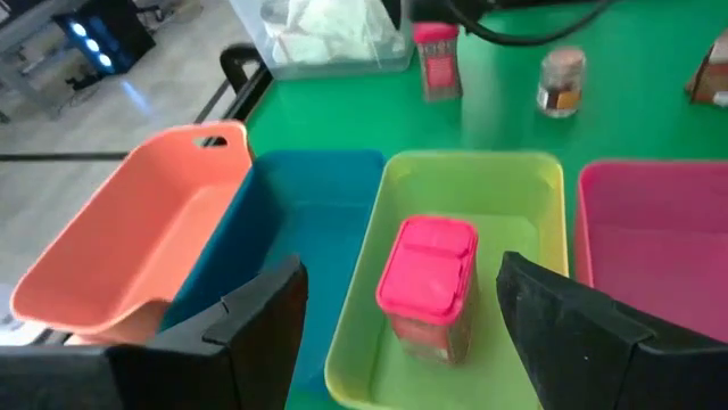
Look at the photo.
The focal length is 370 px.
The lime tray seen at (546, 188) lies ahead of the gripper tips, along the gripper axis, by 188mm.
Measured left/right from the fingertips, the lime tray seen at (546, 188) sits 133mm right.
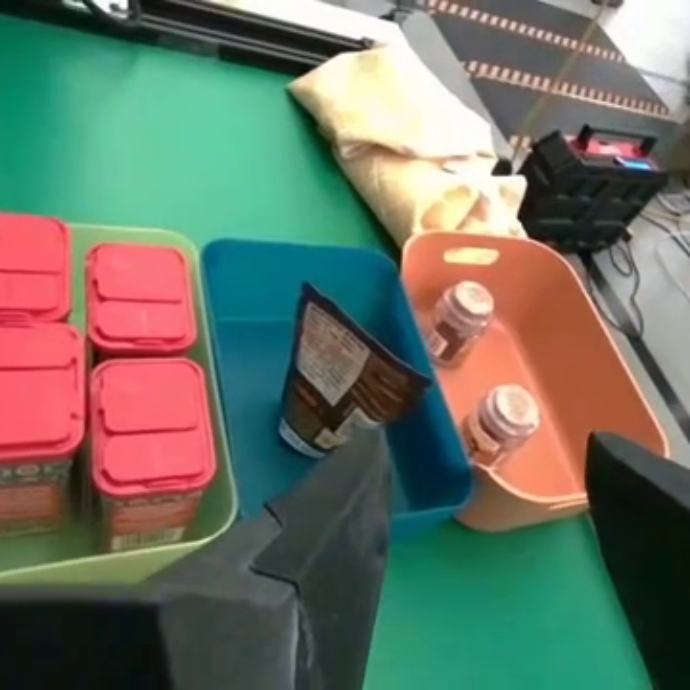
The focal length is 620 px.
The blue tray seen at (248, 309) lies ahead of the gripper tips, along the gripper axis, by 302mm.
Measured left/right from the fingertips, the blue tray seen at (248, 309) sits 137mm left.
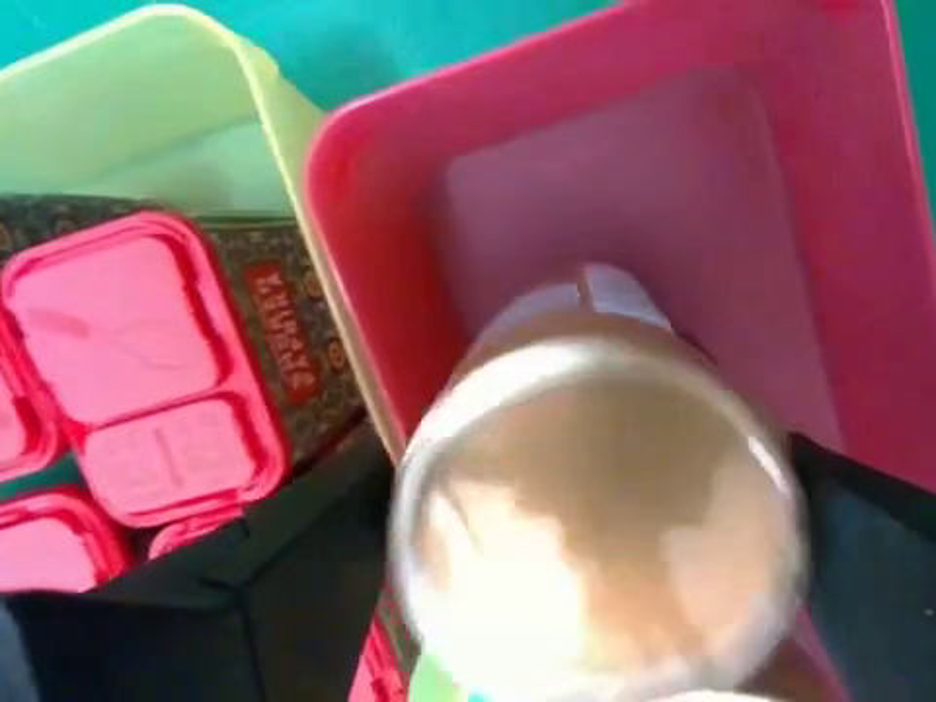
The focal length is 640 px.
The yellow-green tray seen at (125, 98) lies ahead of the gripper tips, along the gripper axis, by 72mm.
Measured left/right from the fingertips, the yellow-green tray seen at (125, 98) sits 109mm left.
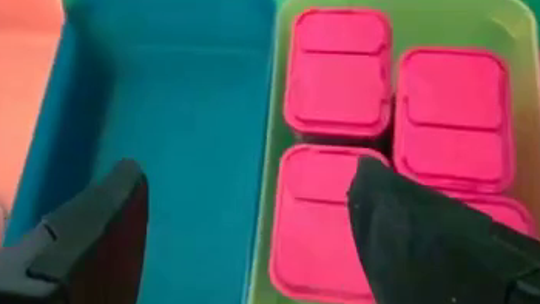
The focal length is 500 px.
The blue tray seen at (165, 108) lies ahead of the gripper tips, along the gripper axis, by 219mm.
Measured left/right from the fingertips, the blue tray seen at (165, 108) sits 34mm left.
